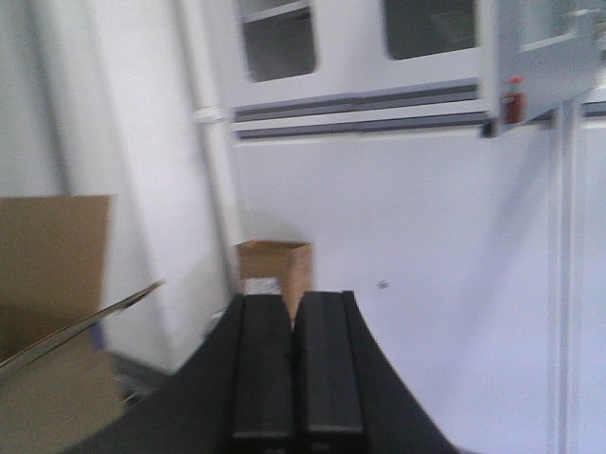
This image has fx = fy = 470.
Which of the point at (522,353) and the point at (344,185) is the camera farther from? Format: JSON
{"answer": "point at (344,185)"}

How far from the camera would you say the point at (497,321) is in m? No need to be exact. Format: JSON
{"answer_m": 1.1}

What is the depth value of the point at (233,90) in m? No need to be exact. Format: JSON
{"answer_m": 1.4}

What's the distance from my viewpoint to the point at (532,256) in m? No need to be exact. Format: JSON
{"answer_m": 1.1}

